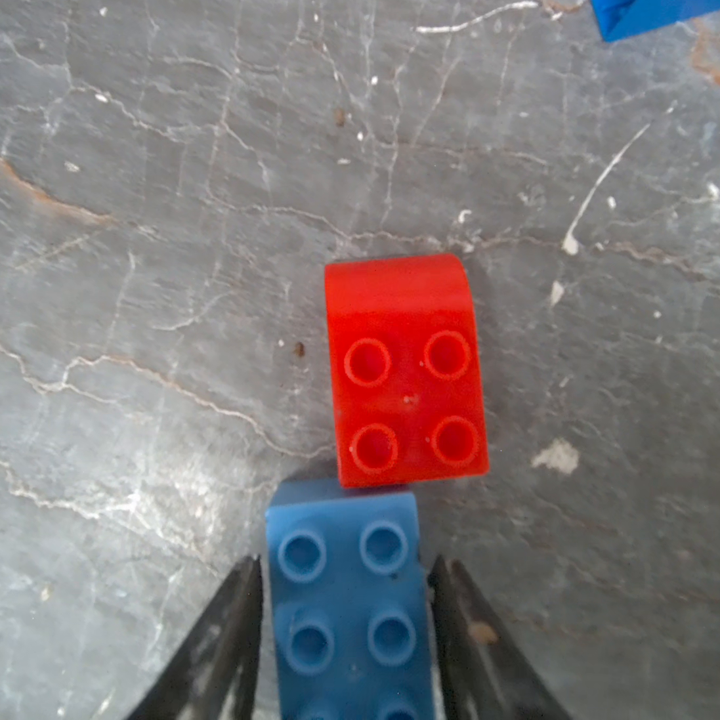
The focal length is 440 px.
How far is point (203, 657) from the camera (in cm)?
6.8
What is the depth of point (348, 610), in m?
0.08
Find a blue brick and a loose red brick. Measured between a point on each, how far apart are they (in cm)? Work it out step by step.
Blue brick: at (346, 620), depth ≈ 8.2 cm
Loose red brick: at (405, 376), depth ≈ 9.0 cm
Offset in the image plane ≈ 4.3 cm
Depth offset = 9.0 - 8.2 = 0.8 cm
Distance = sqrt(offset in the image plane^2 + depth offset^2) = sqrt(4.3^2 + 0.8^2) = 4.4 cm
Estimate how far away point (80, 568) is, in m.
0.11
